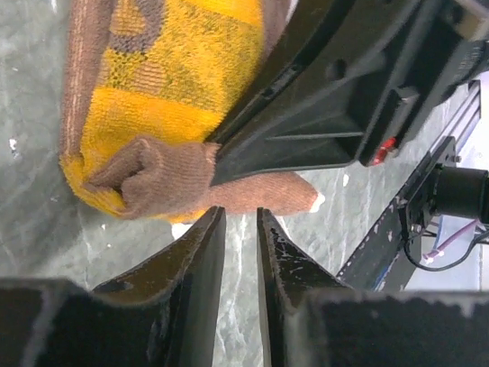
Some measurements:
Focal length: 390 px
10cm forward along the gripper axis — would that still leave it short of the towel located at (x=181, y=11)? Yes or no? -> no
Gripper pointing at the towel located at (x=181, y=11) with under 2.2cm of offset from its axis? Yes or no? -> no
